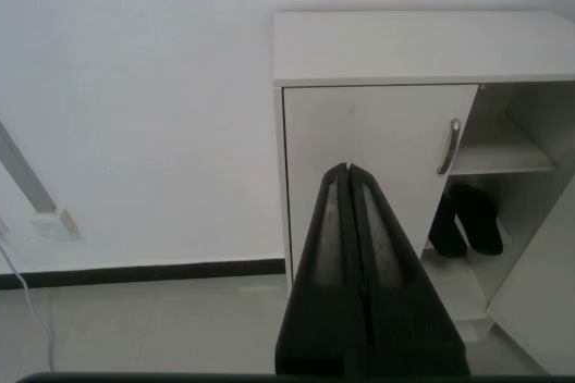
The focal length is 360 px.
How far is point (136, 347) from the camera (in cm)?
98.7
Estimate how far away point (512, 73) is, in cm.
45.9
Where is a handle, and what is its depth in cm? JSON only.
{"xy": [442, 169], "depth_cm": 54.0}
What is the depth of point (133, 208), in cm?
93.0
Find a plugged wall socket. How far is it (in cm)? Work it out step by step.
Pixel: (54, 225)
Opposite edges: (37, 231), (73, 221)
Size in the image = √((73 - 37)² + (231 - 221)²) = 37 px
Physical size ≈ 9.1 cm
Distance from the camera = focal length × physical size / size in the image = 360 × 9.1 / 37 = 88.5 cm
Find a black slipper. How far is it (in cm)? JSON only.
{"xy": [476, 209], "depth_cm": 87.3}
